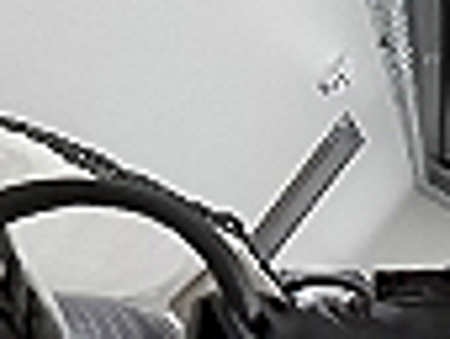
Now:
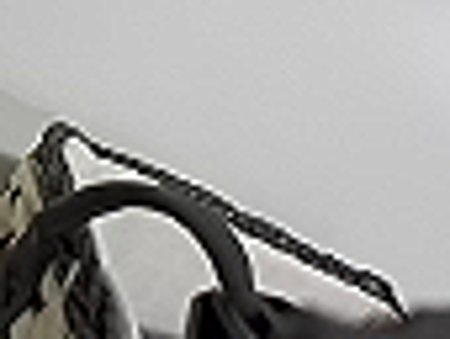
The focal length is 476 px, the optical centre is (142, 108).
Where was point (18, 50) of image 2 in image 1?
out of view
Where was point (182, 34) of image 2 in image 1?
out of view
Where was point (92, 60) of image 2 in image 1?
out of view
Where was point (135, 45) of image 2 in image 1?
out of view
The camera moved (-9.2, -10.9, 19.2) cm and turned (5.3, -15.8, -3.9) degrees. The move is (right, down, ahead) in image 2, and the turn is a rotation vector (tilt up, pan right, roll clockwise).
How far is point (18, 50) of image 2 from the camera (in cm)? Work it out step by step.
Match in image 1: out of view, so can't triangulate
Depth: about 33.8 cm
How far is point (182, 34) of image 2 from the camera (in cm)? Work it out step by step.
Match in image 1: out of view, so can't triangulate
Depth: about 38.3 cm
